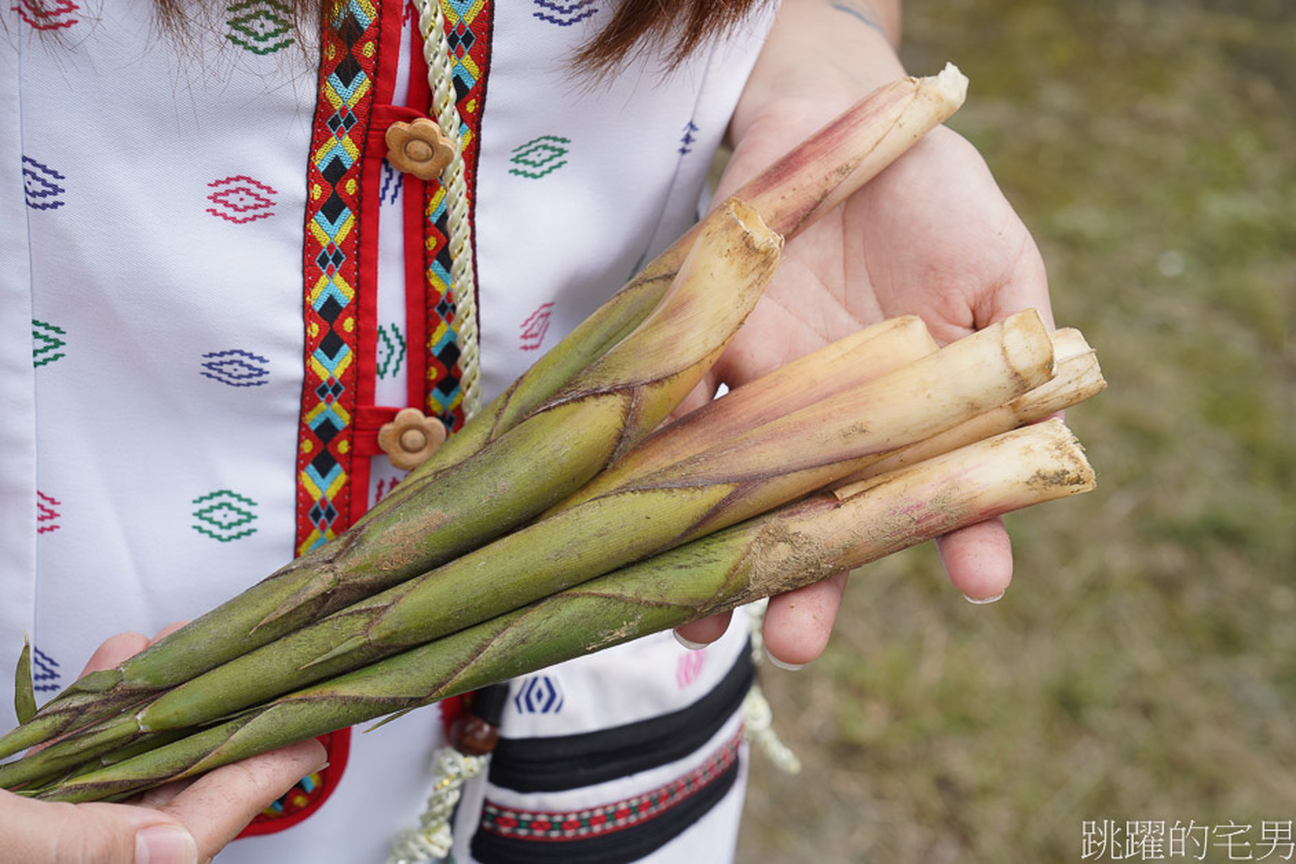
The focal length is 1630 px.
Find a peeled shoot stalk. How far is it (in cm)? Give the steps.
Position in the image: (643, 601)
Edge pixels: (57, 800), (1080, 453)
Span in the image = √((1080 − 57)² + (800 − 453)²) = 1080 px
Actual span ≈ 26.0 cm
Distance = focal length × actual span ÷ span in the image = 1630 × 26.0 ÷ 1080 = 39.2 cm
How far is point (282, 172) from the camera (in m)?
0.384
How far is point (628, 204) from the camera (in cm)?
44.1
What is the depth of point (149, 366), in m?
0.397
